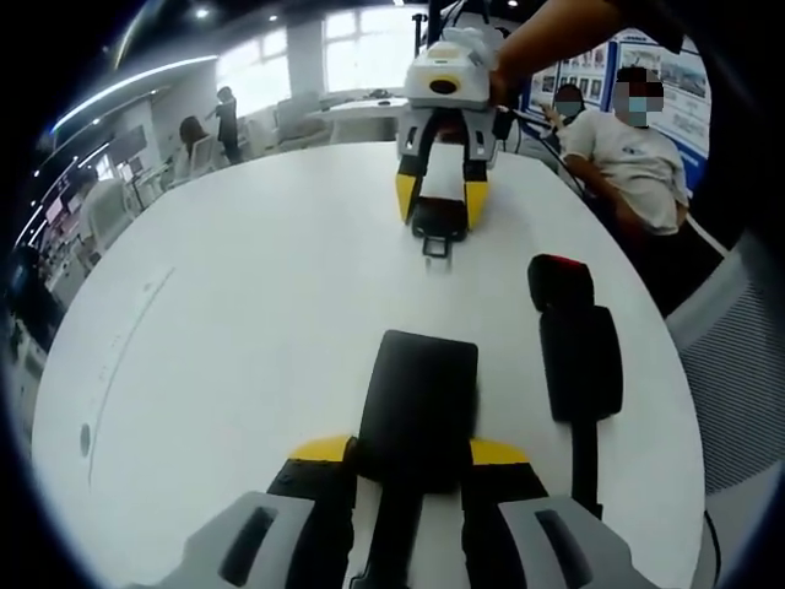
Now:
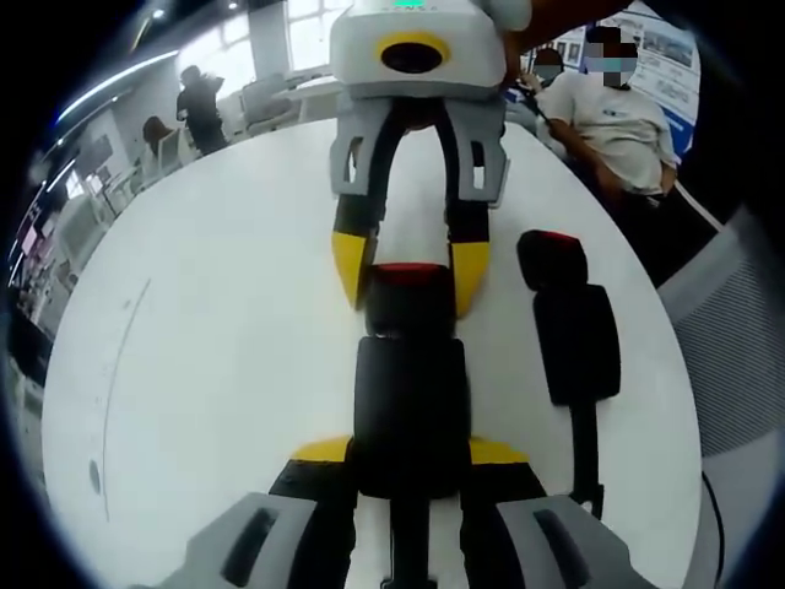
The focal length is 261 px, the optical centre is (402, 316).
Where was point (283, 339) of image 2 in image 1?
[298, 337]
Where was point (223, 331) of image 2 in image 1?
[241, 325]
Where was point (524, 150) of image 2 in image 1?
[540, 181]
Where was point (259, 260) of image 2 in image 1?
[283, 265]
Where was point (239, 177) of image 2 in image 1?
[269, 188]
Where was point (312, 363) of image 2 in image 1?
[323, 362]
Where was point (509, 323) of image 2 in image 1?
[515, 340]
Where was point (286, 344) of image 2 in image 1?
[300, 342]
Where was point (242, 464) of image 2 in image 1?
[240, 449]
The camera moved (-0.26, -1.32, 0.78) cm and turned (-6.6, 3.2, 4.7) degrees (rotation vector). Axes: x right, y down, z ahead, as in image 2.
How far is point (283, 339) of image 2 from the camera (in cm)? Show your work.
In image 1: (298, 337)
Lens distortion: too large to triangulate
Depth ≈ 15.3 cm
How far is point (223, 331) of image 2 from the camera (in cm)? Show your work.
In image 1: (241, 325)
Lens distortion: too large to triangulate
Depth ≈ 15.5 cm
